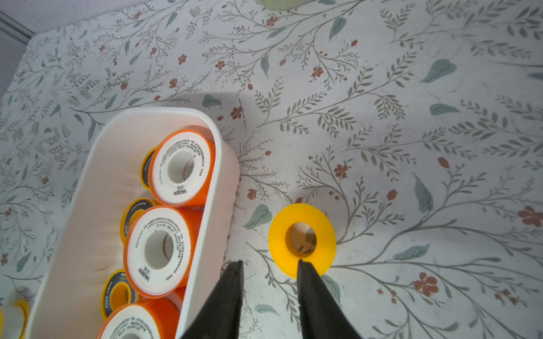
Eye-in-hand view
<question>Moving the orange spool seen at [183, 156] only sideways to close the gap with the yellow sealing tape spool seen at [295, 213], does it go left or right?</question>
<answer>right</answer>
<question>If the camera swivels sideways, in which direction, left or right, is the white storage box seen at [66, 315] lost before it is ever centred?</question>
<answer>right</answer>
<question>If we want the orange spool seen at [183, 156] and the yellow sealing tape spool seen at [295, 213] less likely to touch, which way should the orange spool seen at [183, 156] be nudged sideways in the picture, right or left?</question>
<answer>left</answer>
